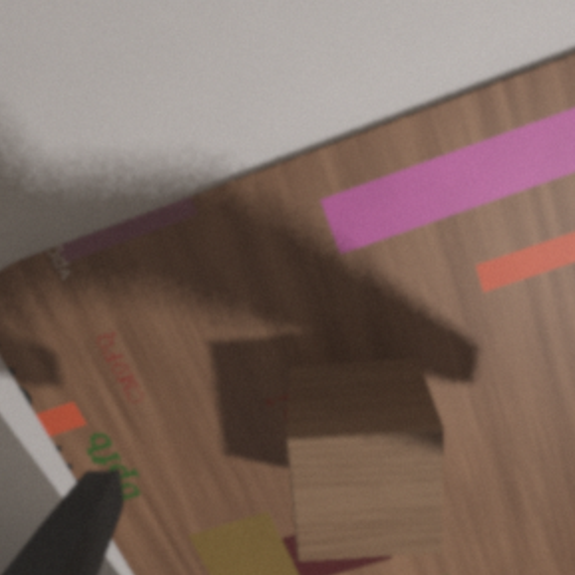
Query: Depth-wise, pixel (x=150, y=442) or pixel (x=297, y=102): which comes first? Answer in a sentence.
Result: It's pixel (x=297, y=102).
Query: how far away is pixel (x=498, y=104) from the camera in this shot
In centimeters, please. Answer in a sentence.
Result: Pixel (x=498, y=104) sits about 13.4 cm away.
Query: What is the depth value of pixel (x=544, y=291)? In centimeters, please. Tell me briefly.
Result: Close to 14.9 cm.
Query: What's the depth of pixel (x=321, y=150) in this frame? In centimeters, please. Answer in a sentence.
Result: I'd estimate 13.9 cm.
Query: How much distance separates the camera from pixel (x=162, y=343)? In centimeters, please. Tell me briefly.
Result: 15.8 cm from the camera.
